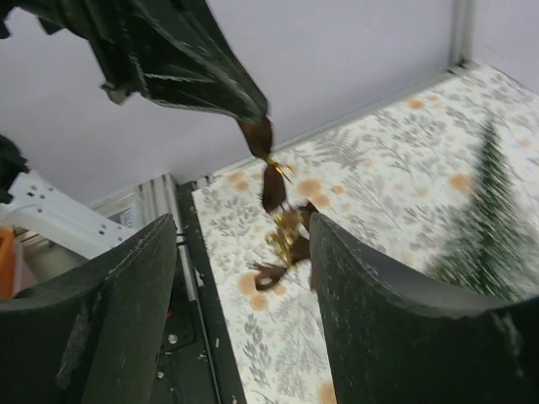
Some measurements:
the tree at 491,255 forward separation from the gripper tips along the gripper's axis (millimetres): 32
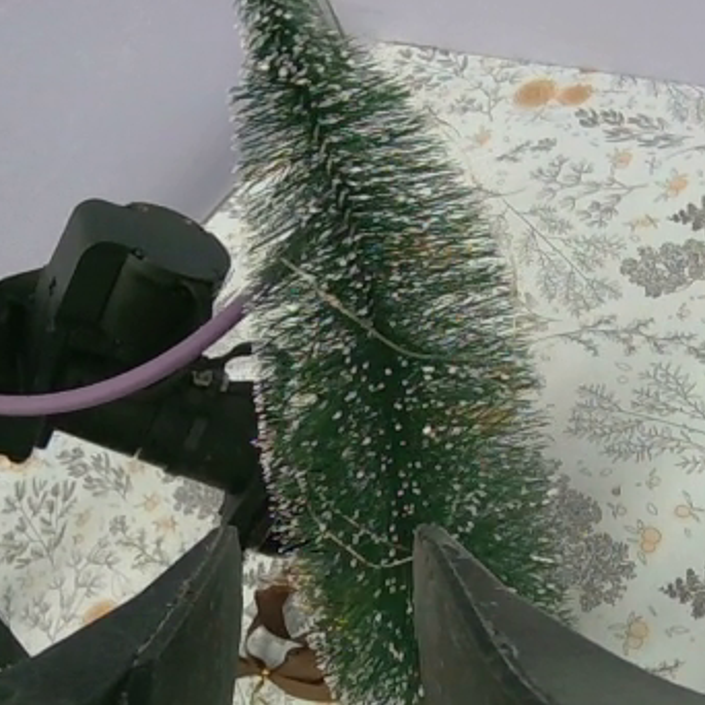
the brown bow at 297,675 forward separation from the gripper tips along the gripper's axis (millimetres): 135
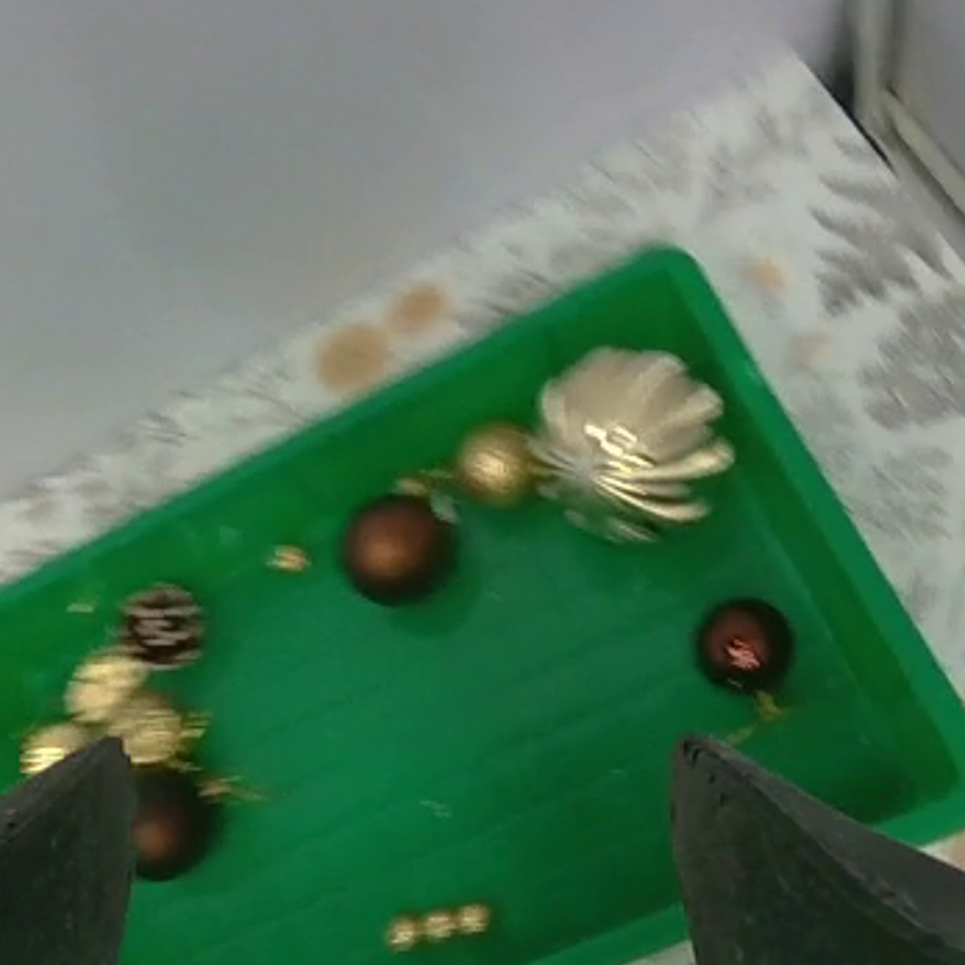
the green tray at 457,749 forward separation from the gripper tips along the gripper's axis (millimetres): 174
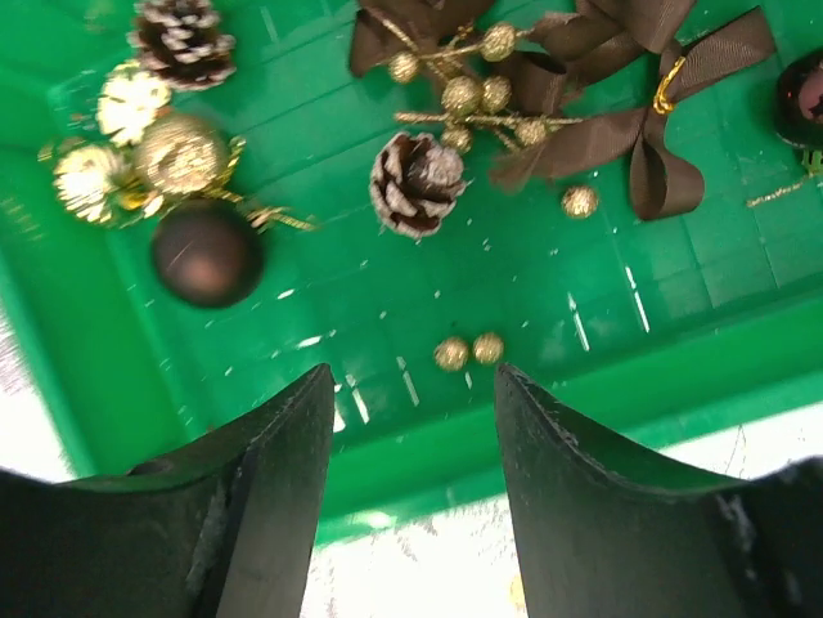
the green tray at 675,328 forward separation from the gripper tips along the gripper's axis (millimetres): 54
